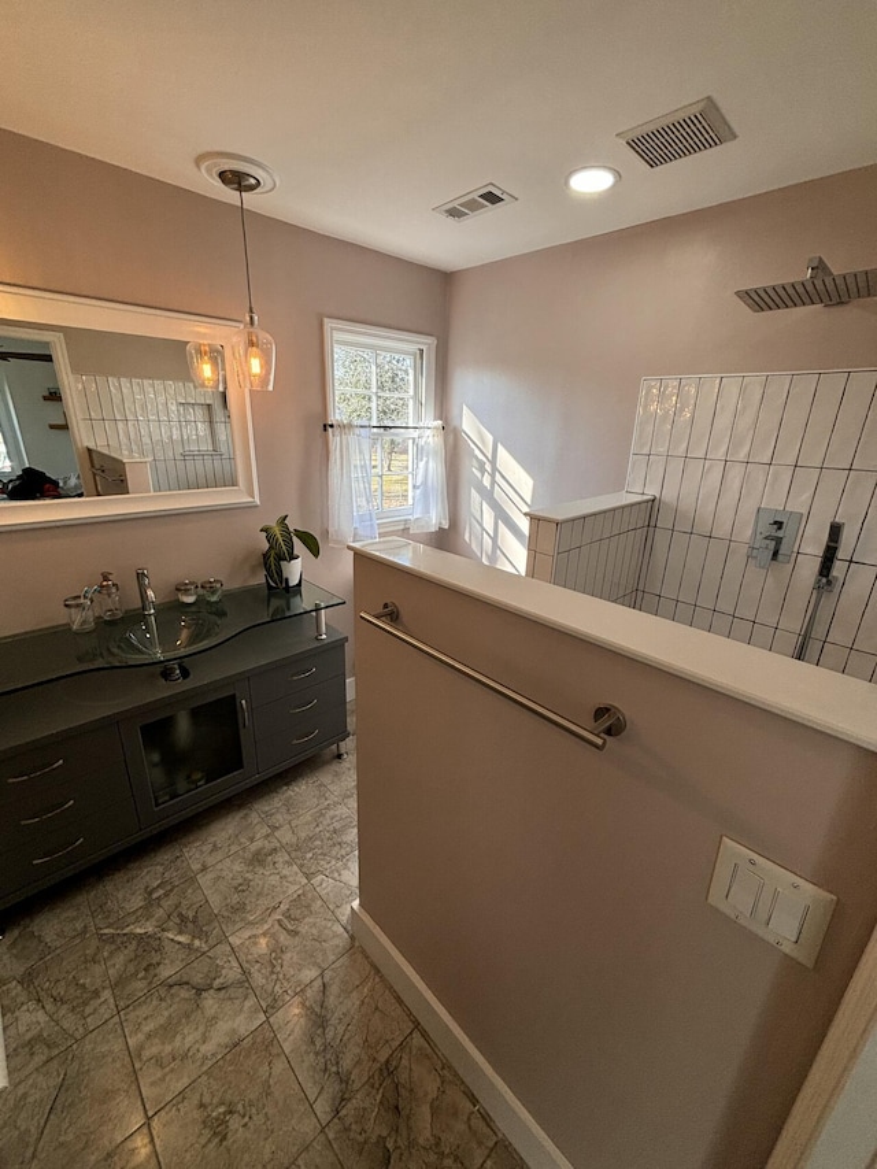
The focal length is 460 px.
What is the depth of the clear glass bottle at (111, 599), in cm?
186.1
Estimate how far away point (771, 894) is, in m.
0.594
